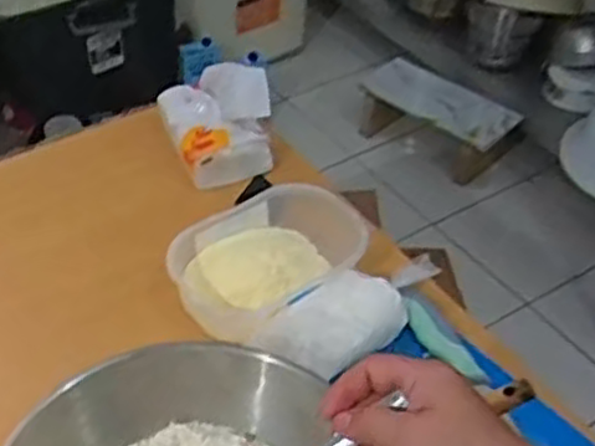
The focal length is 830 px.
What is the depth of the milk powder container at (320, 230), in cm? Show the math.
Opposite edges: (185, 310), (342, 198)
Physical size ≈ 18.8 cm
Size in pixels = √((342 − 185)² + (310 − 198)²) = 193 px
Distance from the camera = focal length × physical size / size in pixels = 830 × 18.8 / 193 = 80.8 cm
